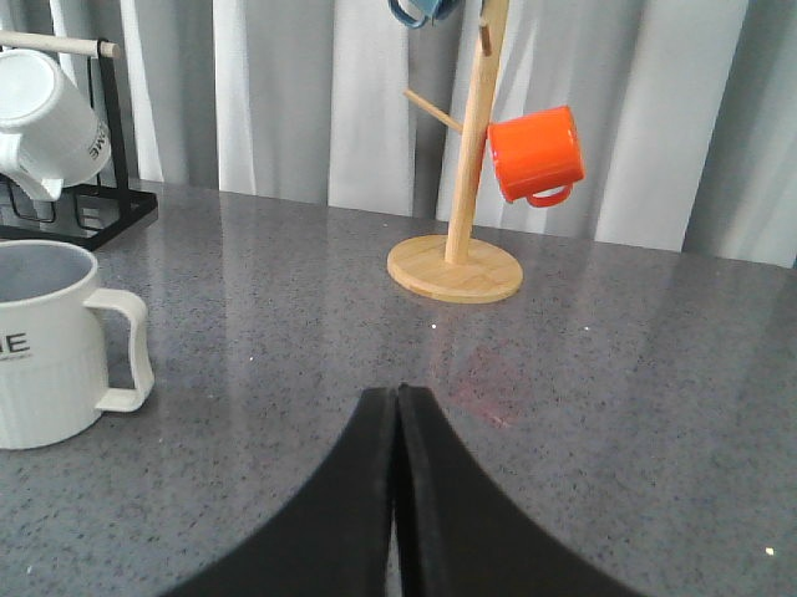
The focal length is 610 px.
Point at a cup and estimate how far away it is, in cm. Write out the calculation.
Position in the image: (56, 392)
Edges: (77, 246), (77, 433)
Span in the image = 433 - 246 = 187 px
Actual span ≈ 10.7 cm
Distance = focal length × actual span / span in the image = 610 × 10.7 / 187 = 34.9 cm
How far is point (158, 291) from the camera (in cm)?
51.3
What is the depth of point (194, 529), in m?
0.308
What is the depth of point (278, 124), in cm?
71.6
